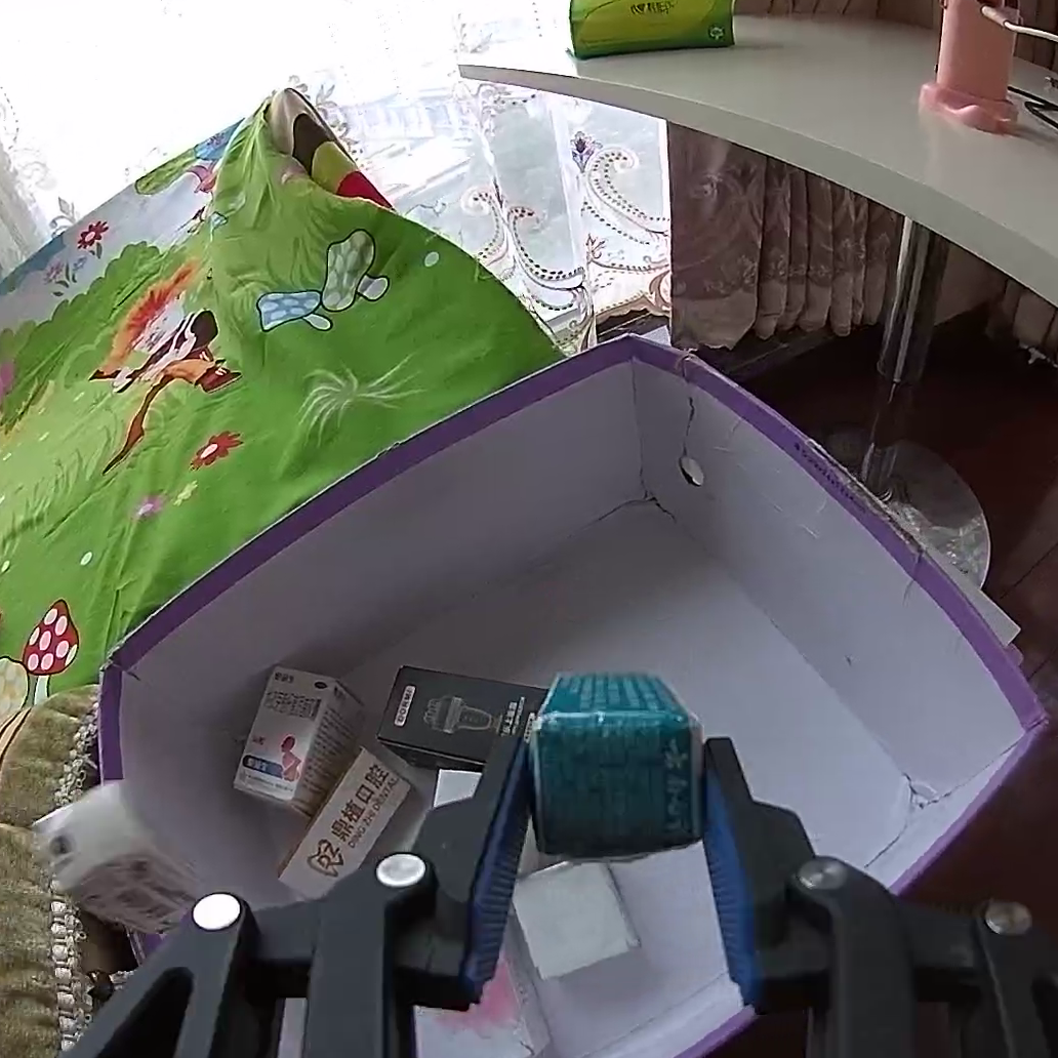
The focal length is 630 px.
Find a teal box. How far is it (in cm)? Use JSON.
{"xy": [614, 743], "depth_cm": 10.7}
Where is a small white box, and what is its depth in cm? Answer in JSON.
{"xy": [307, 725], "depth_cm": 27.1}
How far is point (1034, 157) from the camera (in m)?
0.217
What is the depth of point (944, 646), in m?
0.201
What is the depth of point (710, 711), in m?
0.296
